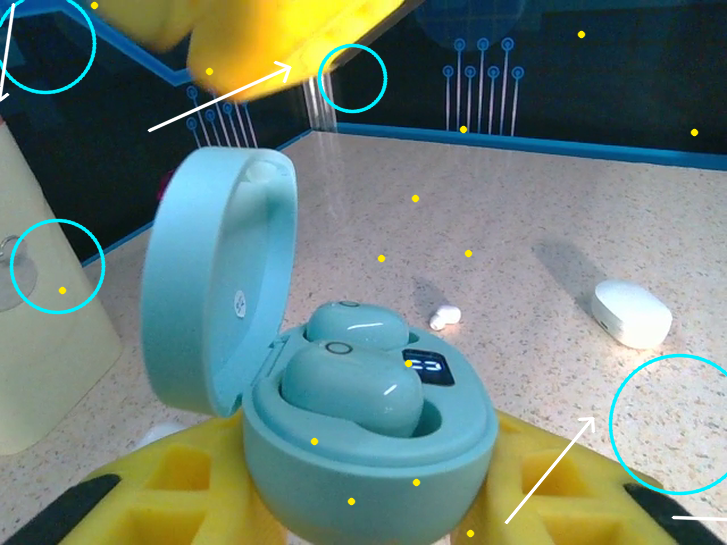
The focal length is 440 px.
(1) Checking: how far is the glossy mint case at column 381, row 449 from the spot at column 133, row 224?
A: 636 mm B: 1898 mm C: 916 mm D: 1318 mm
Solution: A
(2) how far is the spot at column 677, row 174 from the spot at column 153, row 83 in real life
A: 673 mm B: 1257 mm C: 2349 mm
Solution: A
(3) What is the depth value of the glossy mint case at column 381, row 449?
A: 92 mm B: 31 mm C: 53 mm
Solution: C
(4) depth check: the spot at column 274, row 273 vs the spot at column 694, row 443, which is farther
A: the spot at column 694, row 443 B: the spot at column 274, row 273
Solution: A
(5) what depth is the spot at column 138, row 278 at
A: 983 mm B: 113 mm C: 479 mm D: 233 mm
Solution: C
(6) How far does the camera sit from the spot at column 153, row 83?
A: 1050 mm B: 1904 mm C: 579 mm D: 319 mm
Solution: C
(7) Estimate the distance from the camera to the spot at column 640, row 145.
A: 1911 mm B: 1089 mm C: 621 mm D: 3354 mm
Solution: C
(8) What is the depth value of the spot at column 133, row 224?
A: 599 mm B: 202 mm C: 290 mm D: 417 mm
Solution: A
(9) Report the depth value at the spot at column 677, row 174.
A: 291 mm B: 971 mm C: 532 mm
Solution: C
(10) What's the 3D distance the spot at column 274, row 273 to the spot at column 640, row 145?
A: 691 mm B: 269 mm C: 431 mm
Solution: A
